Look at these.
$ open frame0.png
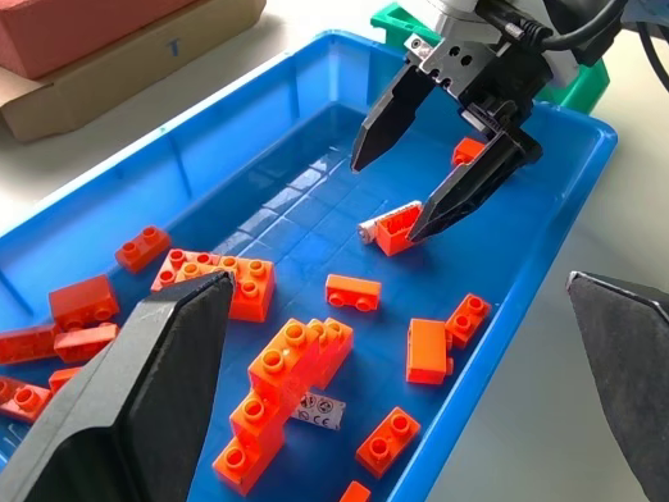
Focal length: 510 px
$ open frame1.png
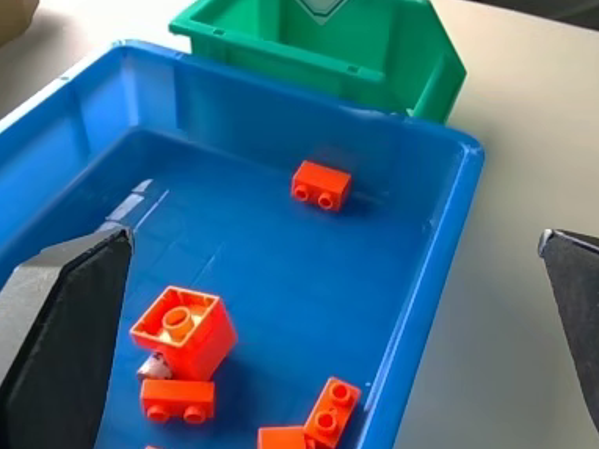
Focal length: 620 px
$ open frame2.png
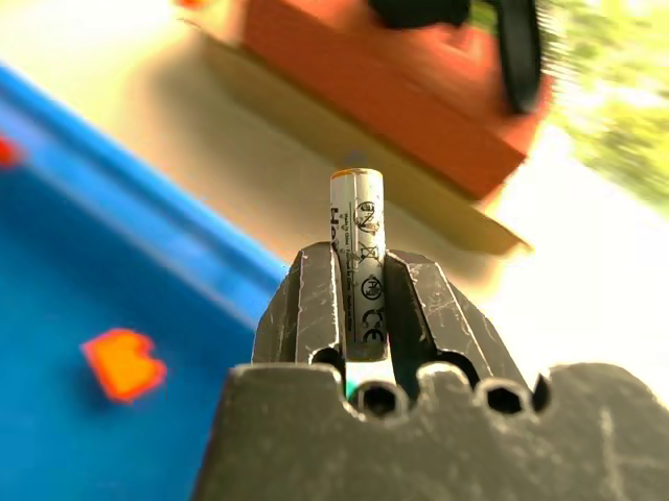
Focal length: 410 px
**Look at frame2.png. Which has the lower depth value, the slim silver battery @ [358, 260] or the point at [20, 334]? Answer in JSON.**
{"estimate": "slim silver battery @ [358, 260]"}

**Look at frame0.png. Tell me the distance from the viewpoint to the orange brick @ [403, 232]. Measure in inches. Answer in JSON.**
{"estimate_in": 11.7}

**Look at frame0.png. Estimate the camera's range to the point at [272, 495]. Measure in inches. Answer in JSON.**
{"estimate_in": 8.6}

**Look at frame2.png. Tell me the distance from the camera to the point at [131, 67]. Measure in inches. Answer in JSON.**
{"estimate_in": 12.5}

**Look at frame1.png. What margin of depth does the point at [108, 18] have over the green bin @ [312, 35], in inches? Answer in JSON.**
{"estimate_in": 2.8}

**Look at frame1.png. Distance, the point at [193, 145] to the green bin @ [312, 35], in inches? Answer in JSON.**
{"estimate_in": 5.3}

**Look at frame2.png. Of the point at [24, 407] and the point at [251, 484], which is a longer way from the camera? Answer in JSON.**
{"estimate": "point at [24, 407]"}

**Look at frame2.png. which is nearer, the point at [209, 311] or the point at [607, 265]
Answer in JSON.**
{"estimate": "point at [209, 311]"}

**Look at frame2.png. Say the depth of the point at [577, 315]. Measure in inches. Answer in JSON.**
{"estimate_in": 13.3}

